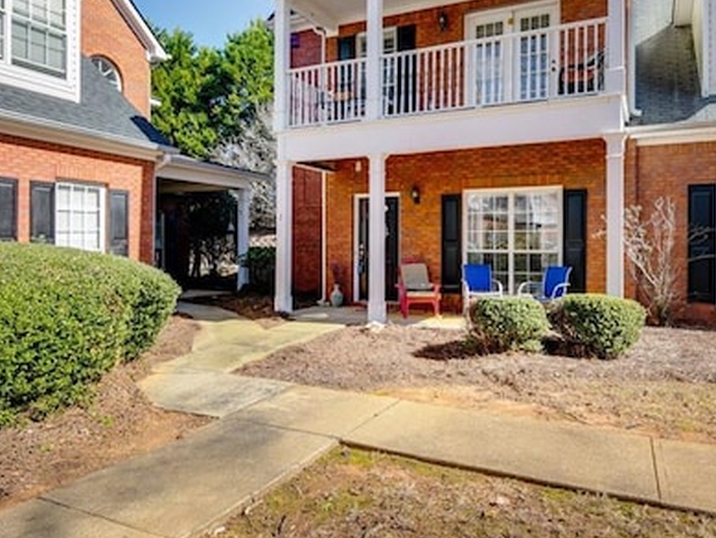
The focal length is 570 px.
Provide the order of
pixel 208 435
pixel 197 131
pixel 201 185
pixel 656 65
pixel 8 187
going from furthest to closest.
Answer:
pixel 197 131
pixel 201 185
pixel 656 65
pixel 8 187
pixel 208 435

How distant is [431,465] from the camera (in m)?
4.07

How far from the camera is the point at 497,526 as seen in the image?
10.4 feet

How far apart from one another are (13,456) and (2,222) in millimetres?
6157

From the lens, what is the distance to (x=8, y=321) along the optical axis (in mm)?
4432

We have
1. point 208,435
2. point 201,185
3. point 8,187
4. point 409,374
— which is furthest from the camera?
point 201,185

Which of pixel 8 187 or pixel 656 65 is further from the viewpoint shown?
pixel 656 65

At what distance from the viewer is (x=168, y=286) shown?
6.79 meters

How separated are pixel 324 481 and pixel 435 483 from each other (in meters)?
0.73

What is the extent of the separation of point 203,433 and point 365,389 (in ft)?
5.99

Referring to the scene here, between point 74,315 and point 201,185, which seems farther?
point 201,185

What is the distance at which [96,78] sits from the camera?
12.3 meters

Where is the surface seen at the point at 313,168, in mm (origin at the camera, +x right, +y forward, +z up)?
(-941, 12380, 2197)

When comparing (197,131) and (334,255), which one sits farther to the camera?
(197,131)

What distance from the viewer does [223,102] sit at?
92.5ft

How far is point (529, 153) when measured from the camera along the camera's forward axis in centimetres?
1076

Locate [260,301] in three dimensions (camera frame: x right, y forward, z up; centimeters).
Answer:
(-215, 1283, -71)

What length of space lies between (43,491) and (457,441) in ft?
9.34

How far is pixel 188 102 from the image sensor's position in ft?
90.6

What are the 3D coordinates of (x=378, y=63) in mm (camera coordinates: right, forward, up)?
(375, 9938, 3645)

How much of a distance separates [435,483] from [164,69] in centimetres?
2853

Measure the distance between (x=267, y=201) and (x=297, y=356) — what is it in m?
16.3

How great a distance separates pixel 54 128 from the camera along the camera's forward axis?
9496mm
